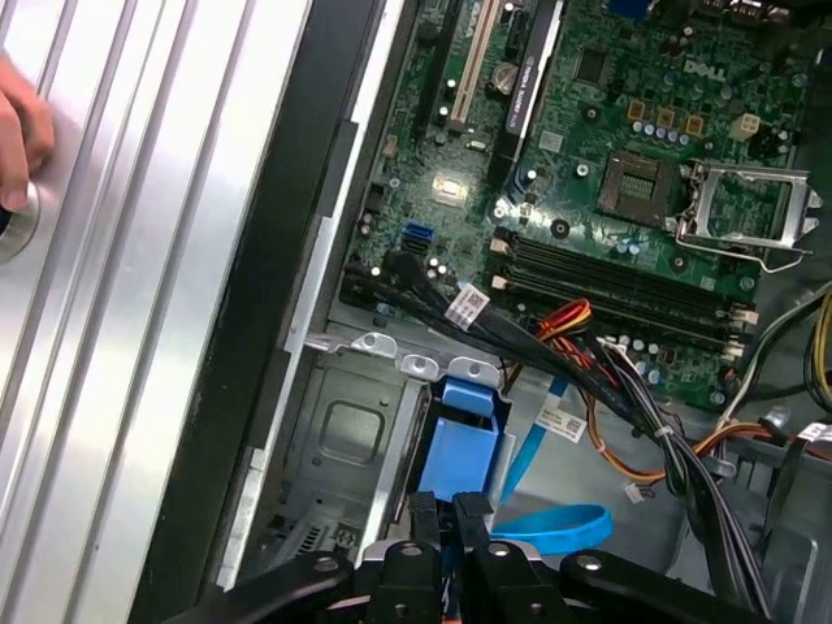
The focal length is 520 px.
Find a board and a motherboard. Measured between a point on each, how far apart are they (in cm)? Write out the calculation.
Board: pixel (614, 61), depth ≈ 32.0 cm
Motherboard: pixel (555, 133), depth ≈ 31.9 cm
Gap in the image plane ≈ 5.9 cm
Depth gap = 32.0 - 31.9 = 0.1 cm
Straight-line distance = sqrt(gap in the image plane^2 + depth gap^2) = sqrt(5.9^2 + 0.1^2) = 5.9 cm
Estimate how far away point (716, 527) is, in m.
0.22
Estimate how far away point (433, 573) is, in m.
0.10
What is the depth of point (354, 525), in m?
0.32
